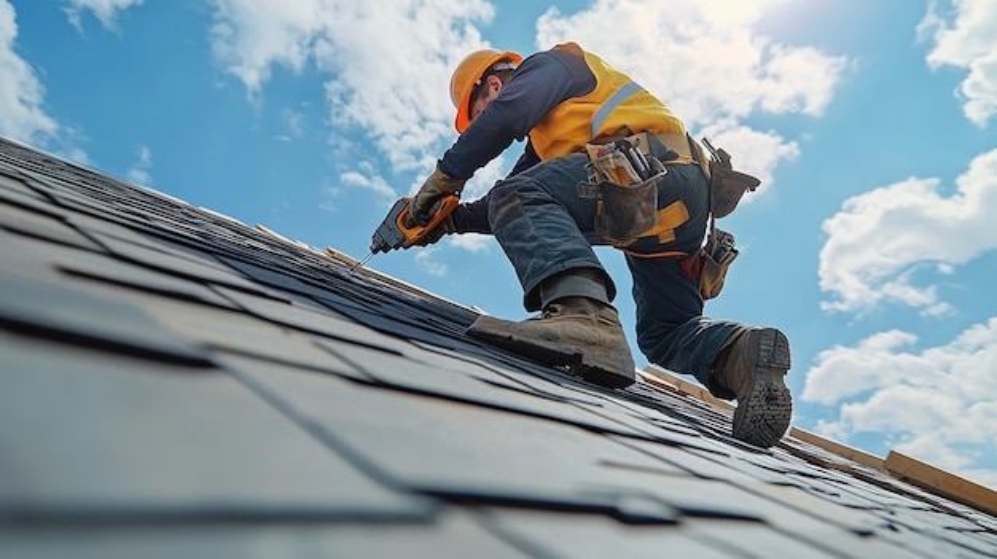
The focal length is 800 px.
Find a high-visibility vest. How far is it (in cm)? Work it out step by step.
Location: (601, 112)
Edges: (531, 129), (660, 101)
Apparent span = sqrt((660 - 531)**2 + (129 - 101)**2) = 132 px
Physical span ~ 29.2 cm
Depth = focal length * physical span / apparent span = 800 * 29.2 / 132 = 177.0 cm
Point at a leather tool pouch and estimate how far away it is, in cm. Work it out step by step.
Location: (623, 188)
Edges: (618, 140), (628, 239)
Apparent span = sqrt((628 - 618)**2 + (239 - 140)**2) = 100 px
Physical span ~ 19.7 cm
Depth = focal length * physical span / apparent span = 800 * 19.7 / 100 = 157.6 cm
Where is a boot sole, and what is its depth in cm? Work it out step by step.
Location: (553, 354)
Edges: (470, 327), (633, 383)
Apparent span = sqrt((633 - 470)**2 + (383 - 327)**2) = 172 px
Physical span ~ 28.4 cm
Depth = focal length * physical span / apparent span = 800 * 28.4 / 172 = 132.1 cm
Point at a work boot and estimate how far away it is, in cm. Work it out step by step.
Location: (567, 340)
Edges: (475, 320), (629, 352)
Apparent span = sqrt((629 - 475)**2 + (352 - 320)**2) = 157 px
Physical span ~ 26.4 cm
Depth = focal length * physical span / apparent span = 800 * 26.4 / 157 = 134.5 cm
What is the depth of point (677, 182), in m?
1.72
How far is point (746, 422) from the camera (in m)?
1.58
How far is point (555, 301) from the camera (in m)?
1.42
